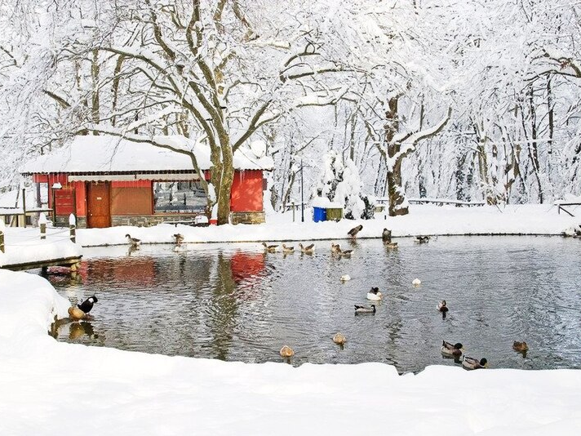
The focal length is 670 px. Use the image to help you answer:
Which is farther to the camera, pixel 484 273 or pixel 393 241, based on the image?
pixel 393 241

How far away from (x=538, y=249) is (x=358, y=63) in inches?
410

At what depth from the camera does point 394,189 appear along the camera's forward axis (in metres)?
36.4

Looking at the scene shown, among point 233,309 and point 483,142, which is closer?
point 233,309

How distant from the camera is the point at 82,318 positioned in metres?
14.2

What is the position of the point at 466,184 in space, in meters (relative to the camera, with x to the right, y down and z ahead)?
(12.63, -2.43, 48.02)

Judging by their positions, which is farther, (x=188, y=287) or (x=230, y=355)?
(x=188, y=287)

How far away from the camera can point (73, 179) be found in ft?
115

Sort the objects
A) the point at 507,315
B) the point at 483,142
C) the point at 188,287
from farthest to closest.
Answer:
1. the point at 483,142
2. the point at 188,287
3. the point at 507,315

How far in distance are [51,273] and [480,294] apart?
43.7 ft

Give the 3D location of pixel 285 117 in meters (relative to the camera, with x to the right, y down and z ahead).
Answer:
(-0.24, -4.49, 29.75)

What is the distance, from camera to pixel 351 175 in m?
36.4

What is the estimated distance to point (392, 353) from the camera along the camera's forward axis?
439 inches

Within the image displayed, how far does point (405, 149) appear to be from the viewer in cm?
3534

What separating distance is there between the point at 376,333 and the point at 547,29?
17.4 metres

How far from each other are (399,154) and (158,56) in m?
13.6

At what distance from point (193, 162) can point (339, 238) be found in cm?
822

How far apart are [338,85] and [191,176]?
934cm

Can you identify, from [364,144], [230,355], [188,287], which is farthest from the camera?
[364,144]

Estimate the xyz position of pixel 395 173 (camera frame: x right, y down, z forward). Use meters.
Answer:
(5.69, -2.41, 36.27)

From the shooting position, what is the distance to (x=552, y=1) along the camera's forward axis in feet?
72.3

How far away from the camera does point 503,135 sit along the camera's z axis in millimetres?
40610

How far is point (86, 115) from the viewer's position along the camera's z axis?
2959cm
